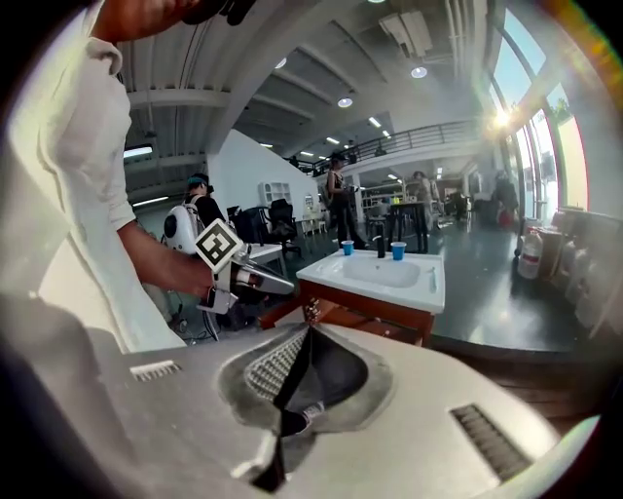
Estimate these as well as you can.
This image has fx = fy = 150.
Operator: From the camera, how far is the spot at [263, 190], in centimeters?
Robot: Maybe 375.4 centimeters.
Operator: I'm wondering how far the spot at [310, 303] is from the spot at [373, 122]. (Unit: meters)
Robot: I get 6.701 meters.
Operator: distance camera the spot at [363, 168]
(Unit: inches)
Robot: Approximately 204.8 inches.
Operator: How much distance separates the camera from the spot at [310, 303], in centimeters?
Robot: Depth: 75.0 centimeters.
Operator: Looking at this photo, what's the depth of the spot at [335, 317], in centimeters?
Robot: Around 85.3 centimeters.
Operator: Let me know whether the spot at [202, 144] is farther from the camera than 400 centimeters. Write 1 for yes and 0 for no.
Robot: 0
